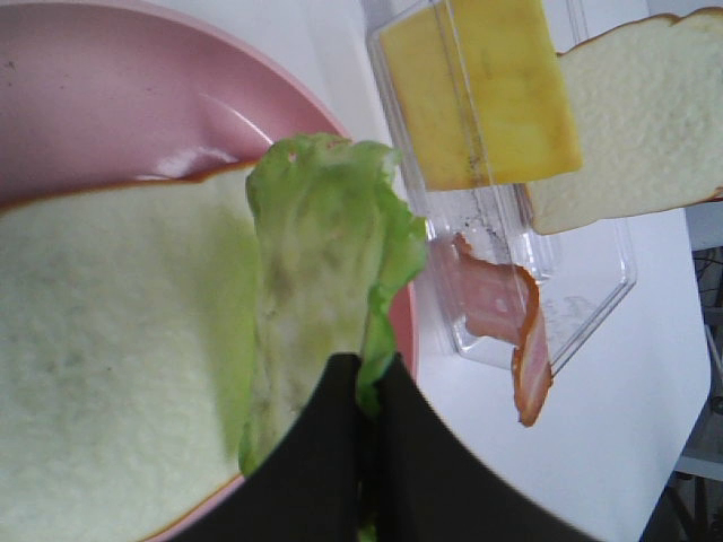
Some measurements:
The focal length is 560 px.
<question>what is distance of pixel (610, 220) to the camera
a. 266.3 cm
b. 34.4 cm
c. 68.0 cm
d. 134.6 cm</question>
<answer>b.</answer>
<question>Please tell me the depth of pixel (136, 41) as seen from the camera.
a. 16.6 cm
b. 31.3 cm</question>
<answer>a.</answer>
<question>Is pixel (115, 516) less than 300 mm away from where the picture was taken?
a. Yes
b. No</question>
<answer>a.</answer>
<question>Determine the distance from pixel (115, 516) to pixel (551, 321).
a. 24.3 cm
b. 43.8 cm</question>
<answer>a.</answer>
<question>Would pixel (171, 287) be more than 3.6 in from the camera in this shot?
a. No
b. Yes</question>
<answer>b.</answer>
